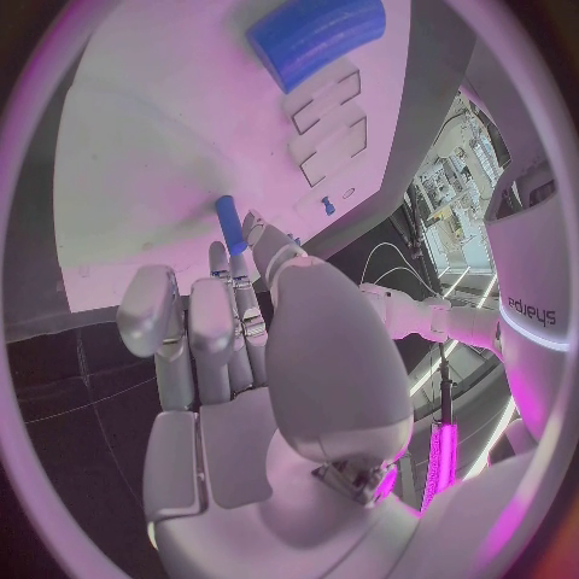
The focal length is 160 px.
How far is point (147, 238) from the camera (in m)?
0.118
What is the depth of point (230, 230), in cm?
12.1
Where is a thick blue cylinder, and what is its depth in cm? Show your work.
Pixel: (226, 210)
Opposite edges: (222, 197), (239, 254)
Size in the image = √((239 − 222)² + (254 − 197)²) = 59 px
Real size ≈ 4.5 cm
Depth = focal length × real size / size in the image = 160 × 4.5 / 59 = 12.2 cm
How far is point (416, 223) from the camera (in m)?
0.560
